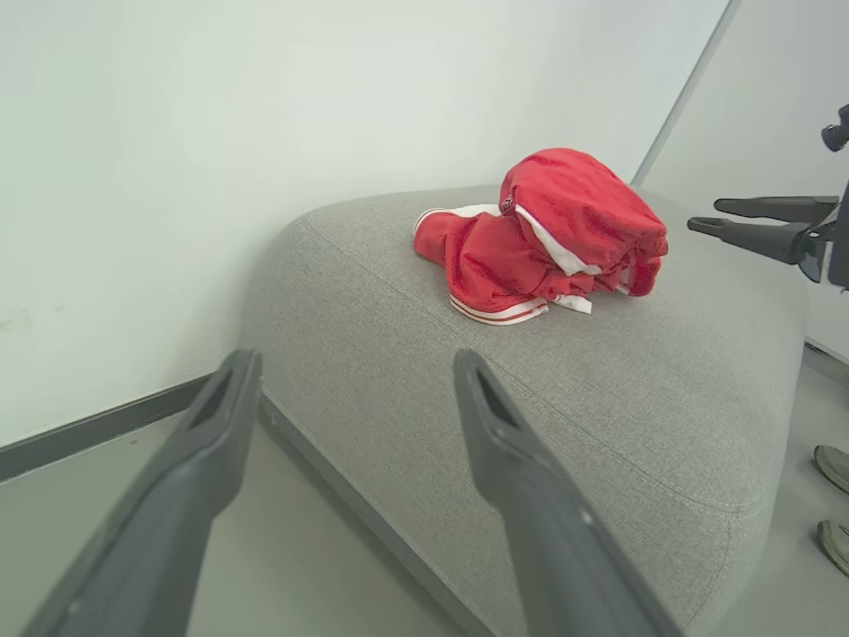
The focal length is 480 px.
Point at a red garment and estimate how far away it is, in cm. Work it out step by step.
Position in the image: (569, 243)
Opposite edges: (451, 300), (639, 197)
Size in the image = sqrt((639 - 451)^2 + (300 - 197)^2) = 214 px
Physical size ≈ 17.8 cm
Depth = focal length * physical size / size in the image = 480 * 17.8 / 214 = 39.9 cm
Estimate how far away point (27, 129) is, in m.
0.366
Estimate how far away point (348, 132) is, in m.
0.604
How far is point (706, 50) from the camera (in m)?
1.215
